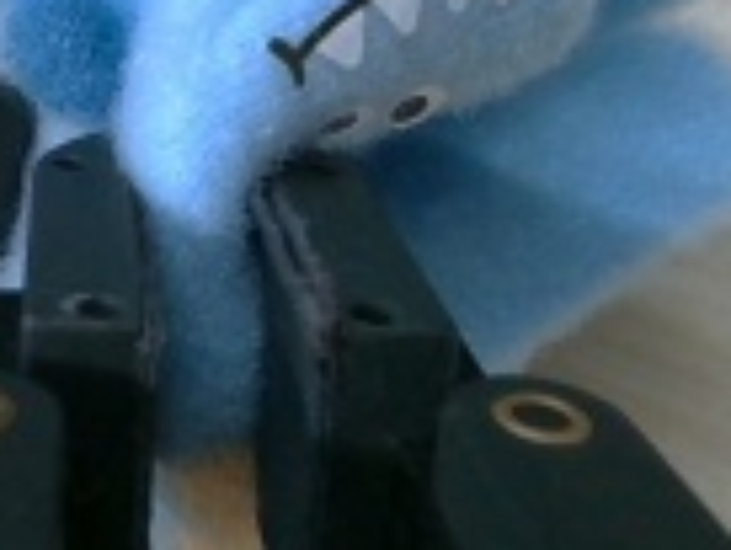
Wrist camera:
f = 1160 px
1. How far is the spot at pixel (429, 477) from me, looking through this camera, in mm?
Approximately 72 millimetres.
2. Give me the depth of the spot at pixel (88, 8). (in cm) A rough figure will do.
Roughly 10 centimetres.
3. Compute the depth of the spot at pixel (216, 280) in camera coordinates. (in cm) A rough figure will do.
About 9 centimetres.
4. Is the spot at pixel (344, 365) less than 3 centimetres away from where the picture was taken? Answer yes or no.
no
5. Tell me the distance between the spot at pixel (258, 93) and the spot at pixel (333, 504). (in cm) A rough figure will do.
Just about 3 centimetres.
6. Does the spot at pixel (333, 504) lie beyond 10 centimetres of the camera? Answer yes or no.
no
